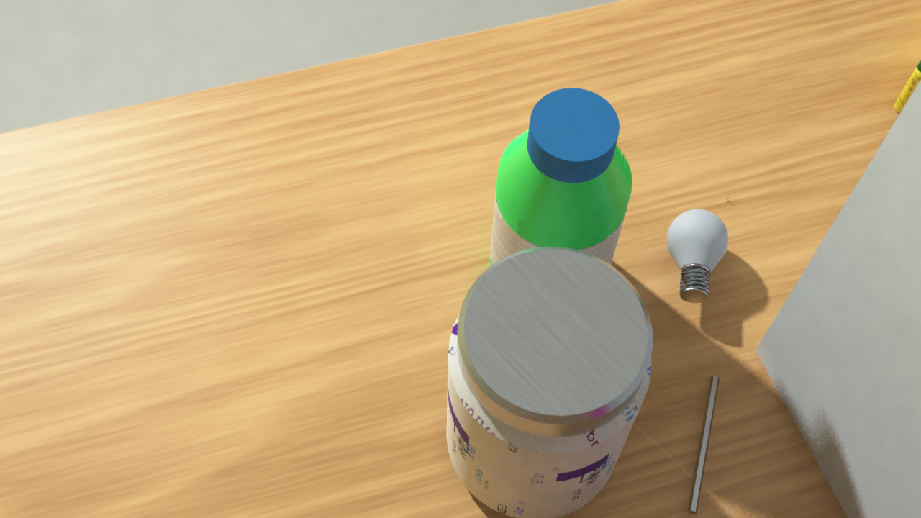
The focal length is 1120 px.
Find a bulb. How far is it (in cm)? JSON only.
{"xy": [696, 250], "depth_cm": 44.9}
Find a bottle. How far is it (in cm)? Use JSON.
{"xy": [563, 180], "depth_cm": 37.6}
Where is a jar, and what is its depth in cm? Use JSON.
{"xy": [545, 380], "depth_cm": 33.5}
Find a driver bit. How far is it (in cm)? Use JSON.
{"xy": [703, 445], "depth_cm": 42.8}
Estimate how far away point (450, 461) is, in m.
0.426
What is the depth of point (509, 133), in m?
0.500
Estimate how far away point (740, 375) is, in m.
0.446
